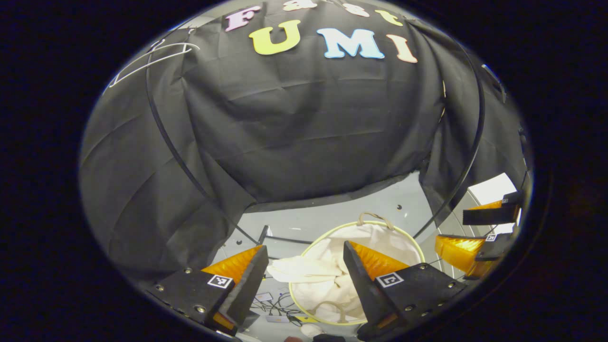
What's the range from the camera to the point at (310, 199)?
44.4 inches

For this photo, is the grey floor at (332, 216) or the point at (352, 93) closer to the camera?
the point at (352, 93)

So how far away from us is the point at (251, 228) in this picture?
40.0 inches

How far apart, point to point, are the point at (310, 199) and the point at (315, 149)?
18.1 inches

